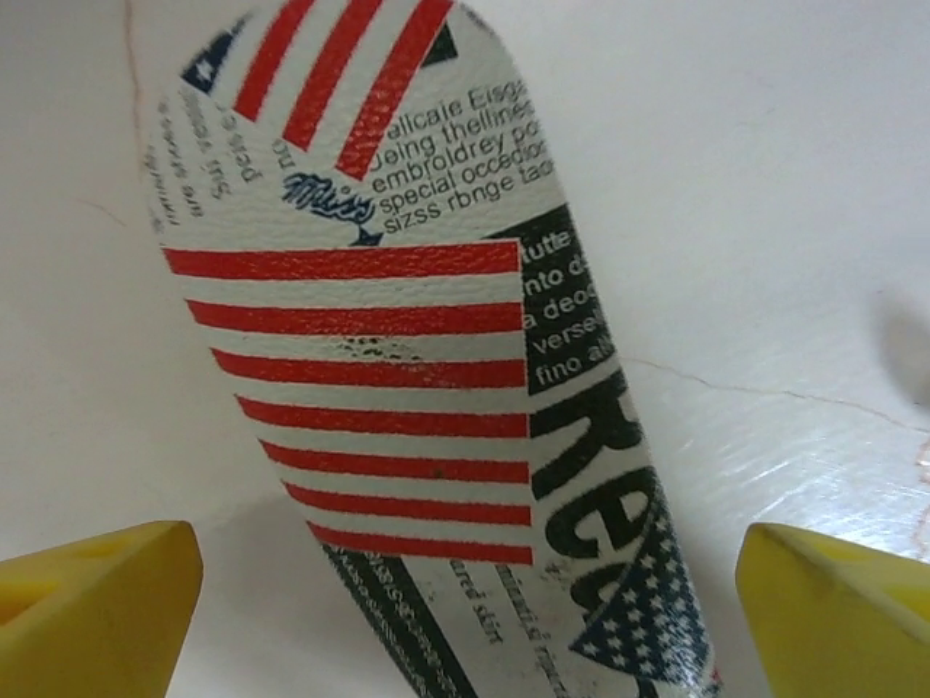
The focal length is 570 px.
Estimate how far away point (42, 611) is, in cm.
6.4
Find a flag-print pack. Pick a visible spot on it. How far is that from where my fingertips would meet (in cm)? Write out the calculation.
Where the fingertips would meet: at (470, 553), depth: about 9.4 cm
Flag-print pack: at (407, 349), depth: about 7.9 cm
Ahead = object depth - fingertip depth = 7.9 - 9.4 = -1.5 cm
Right of the fingertips: about -0.9 cm
Down from the fingertips: about -3.4 cm
Distance = sqrt(ahead^2 + right^2 + down^2) = sqrt((-1.5)^2 + (-0.9)^2 + (-3.4)^2) = 3.8 cm
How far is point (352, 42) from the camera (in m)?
0.07
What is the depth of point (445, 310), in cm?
7.6
